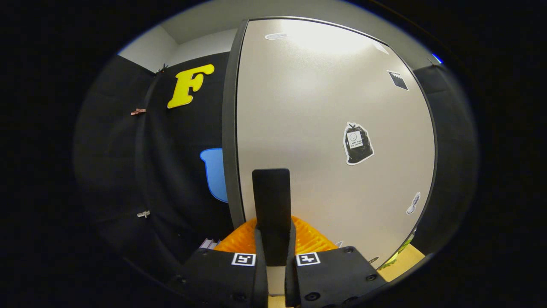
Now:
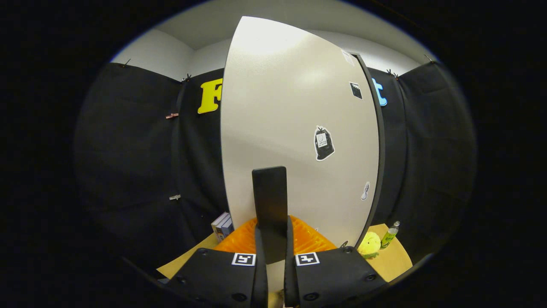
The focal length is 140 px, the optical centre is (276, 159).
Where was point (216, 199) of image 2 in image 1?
[189, 215]
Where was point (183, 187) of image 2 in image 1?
[151, 201]
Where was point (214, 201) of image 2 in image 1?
[188, 218]
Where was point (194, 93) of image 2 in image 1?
[167, 84]
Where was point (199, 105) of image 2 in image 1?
[170, 98]
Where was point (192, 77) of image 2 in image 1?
[169, 67]
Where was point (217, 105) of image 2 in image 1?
[193, 98]
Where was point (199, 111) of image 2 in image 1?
[169, 105]
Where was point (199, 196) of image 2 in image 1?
[171, 213]
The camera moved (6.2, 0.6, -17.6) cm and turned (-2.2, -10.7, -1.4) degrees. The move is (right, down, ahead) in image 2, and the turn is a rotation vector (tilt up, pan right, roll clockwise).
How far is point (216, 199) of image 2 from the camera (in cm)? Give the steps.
Match in image 1: (189, 215)
Lens distortion: too large to triangulate
Depth ≈ 84.2 cm
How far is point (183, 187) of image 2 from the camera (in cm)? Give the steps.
Match in image 1: (151, 201)
Lens distortion: too large to triangulate
Depth ≈ 82.5 cm
